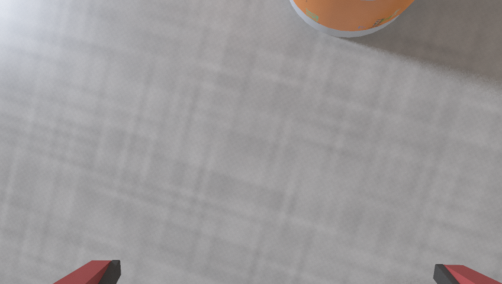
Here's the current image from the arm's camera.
Does the extended centerline of the gripper come within 3 cm of point (219,47)? Answer: no
Is point (375,271) on the gripper's line, within 5 cm? Answer: no
With depth held fixed, what translation aligns the gripper with point (142,129)? Roughly is fine. Answer: left 6 cm, up 2 cm
How far forward, along the gripper's axis, is point (219,47) from the tips of the jaws? Roughly is fine. Answer: 9 cm
